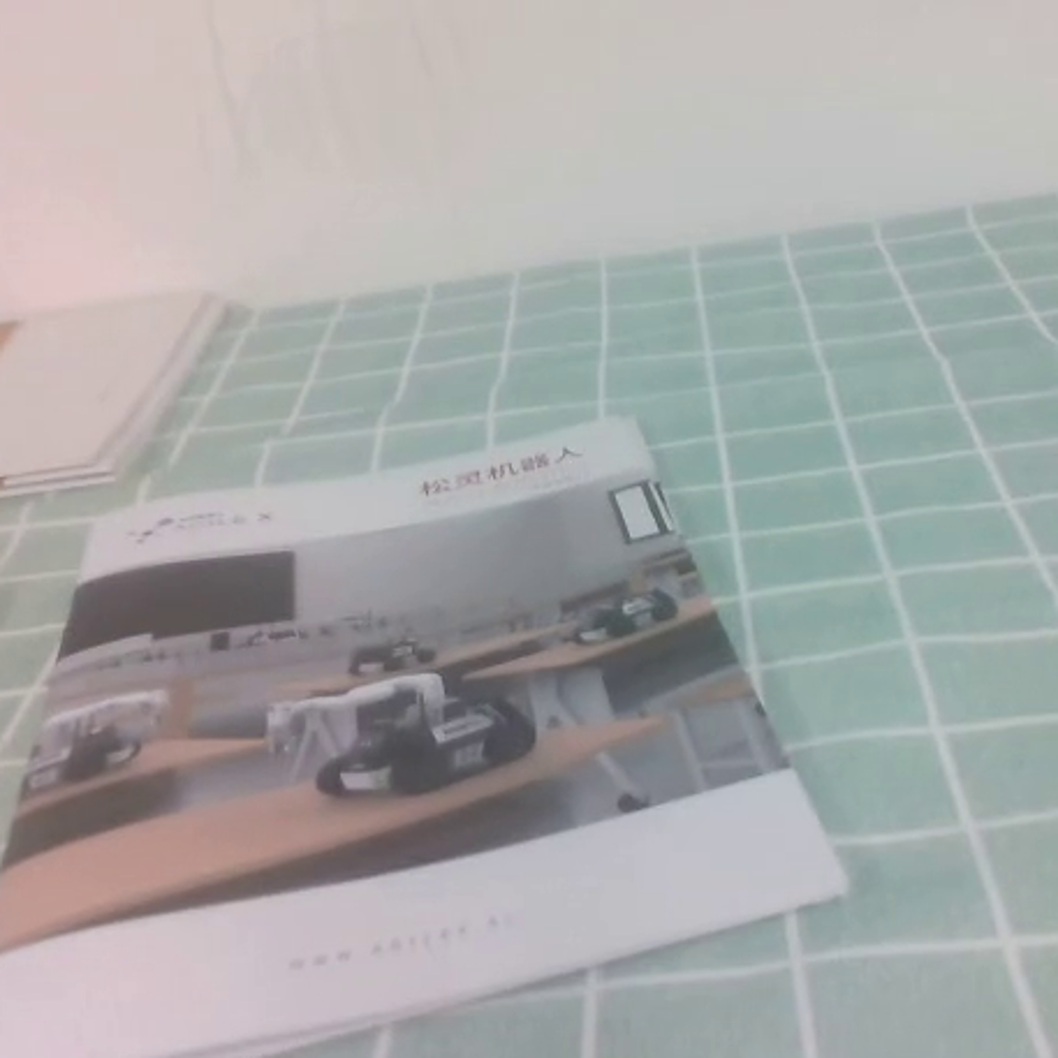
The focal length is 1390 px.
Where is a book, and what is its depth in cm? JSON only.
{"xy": [403, 741], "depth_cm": 40.4}
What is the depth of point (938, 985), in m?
0.307
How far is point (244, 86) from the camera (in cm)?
70.1
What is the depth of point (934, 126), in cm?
71.5
